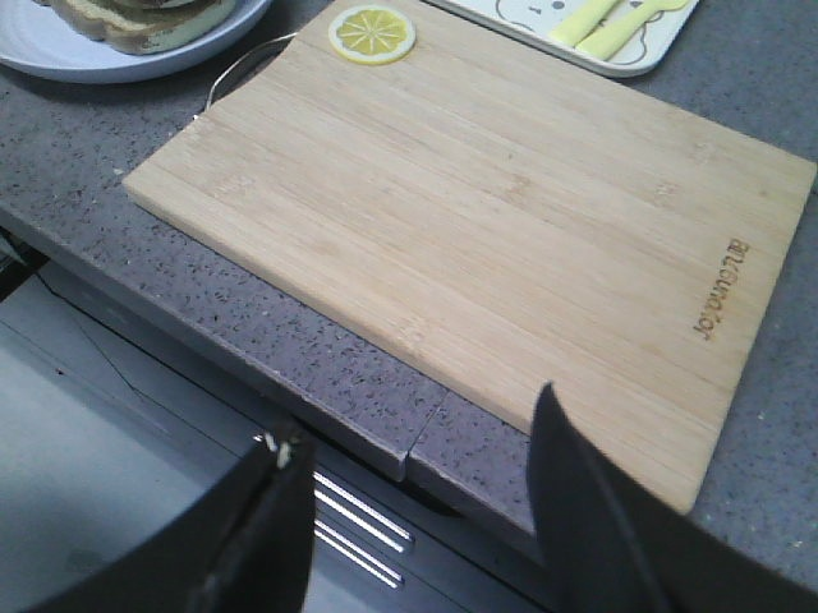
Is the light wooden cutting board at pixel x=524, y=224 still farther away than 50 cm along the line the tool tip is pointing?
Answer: No.
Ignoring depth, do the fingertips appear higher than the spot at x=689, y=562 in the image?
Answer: Yes.
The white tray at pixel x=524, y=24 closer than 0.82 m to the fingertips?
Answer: Yes.
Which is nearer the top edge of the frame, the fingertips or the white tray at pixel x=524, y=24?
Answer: The white tray at pixel x=524, y=24 is closer to the top edge than the fingertips.
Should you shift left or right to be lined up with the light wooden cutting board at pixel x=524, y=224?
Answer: Easy: right.
